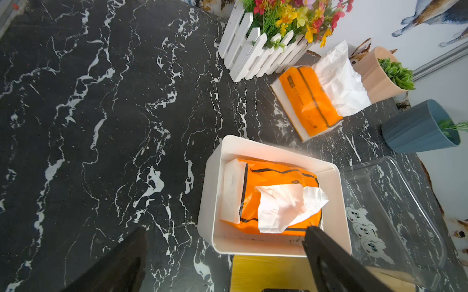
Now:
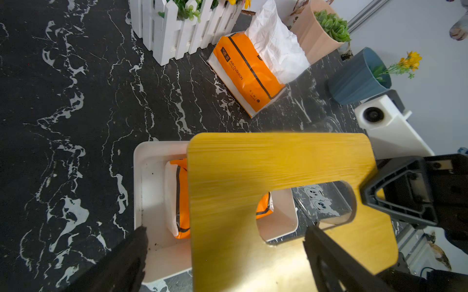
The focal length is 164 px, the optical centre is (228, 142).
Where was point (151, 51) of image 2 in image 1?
[229, 70]
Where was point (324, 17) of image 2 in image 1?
[388, 64]
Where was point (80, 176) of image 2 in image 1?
[164, 153]
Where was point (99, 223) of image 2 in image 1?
[169, 196]
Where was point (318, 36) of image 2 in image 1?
[379, 81]
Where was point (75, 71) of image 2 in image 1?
[174, 75]
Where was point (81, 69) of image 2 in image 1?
[179, 74]
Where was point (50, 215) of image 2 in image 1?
[139, 178]
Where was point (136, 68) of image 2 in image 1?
[215, 80]
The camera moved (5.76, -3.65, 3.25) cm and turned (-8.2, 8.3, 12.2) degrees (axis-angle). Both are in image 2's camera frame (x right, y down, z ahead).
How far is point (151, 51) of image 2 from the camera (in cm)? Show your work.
Same point in image 1: (229, 70)
Lens distortion: small, but non-square pixels can throw off triangulation
Estimated depth ≈ 31.9 cm
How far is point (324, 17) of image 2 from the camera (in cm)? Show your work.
Same point in image 1: (388, 64)
Lens distortion: small, but non-square pixels can throw off triangulation
Estimated depth ≈ 40.2 cm
